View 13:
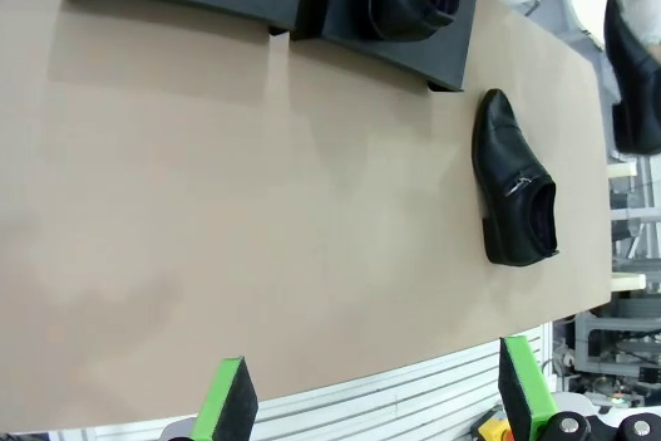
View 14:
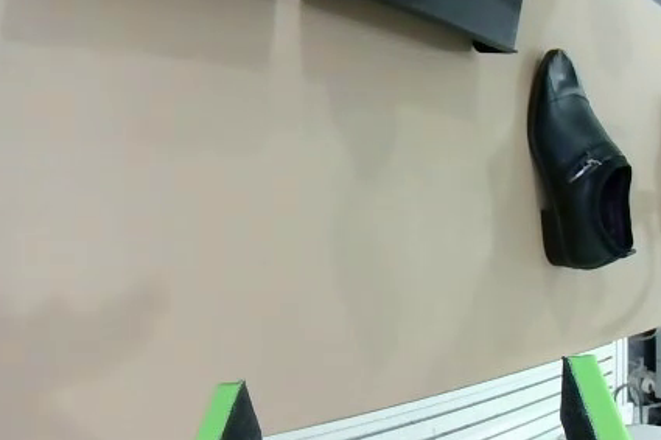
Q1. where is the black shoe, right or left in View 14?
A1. right

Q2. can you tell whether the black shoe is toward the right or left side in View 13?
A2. right

